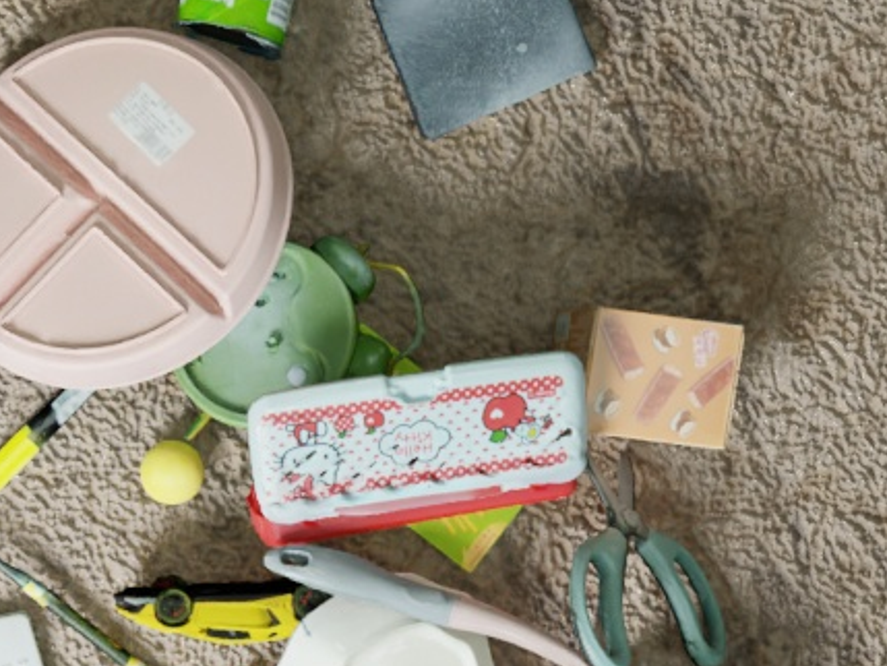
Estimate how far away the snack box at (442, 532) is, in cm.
121.6
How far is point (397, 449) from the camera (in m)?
1.095
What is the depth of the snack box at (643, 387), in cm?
119.0
